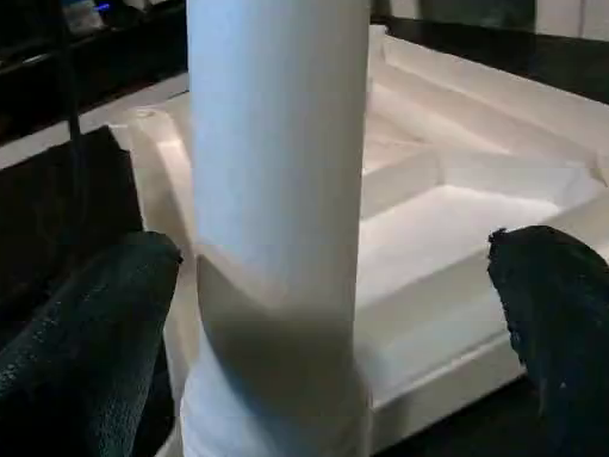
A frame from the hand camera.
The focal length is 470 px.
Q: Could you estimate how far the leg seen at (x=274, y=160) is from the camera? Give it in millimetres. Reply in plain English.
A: It's roughly 90 millimetres from the lens.
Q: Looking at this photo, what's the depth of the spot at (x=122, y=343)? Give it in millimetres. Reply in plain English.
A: Approximately 72 millimetres.
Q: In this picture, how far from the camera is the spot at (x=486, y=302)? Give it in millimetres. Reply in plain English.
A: The spot at (x=486, y=302) sits about 261 millimetres away.
